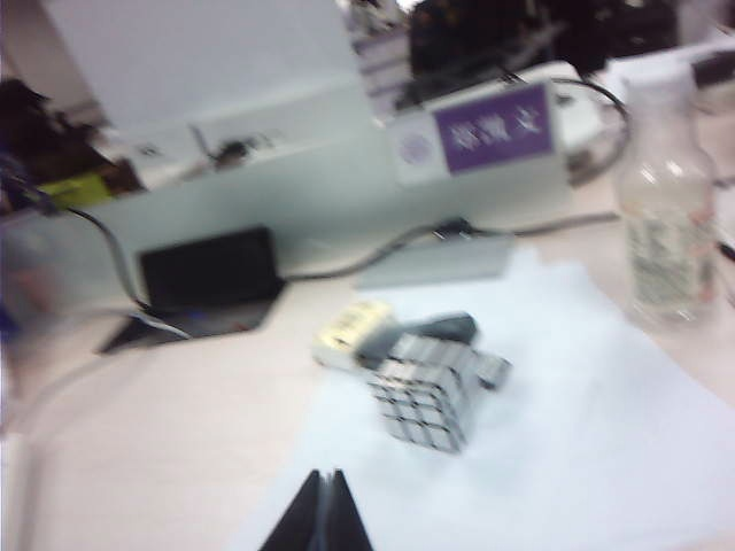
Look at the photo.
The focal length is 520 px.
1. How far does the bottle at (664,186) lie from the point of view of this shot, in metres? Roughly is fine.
0.36 metres
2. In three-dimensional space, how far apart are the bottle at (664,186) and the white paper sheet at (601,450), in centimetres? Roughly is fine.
18 centimetres
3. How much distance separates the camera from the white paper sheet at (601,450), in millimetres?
343 millimetres
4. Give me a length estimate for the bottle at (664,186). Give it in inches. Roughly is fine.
7 inches
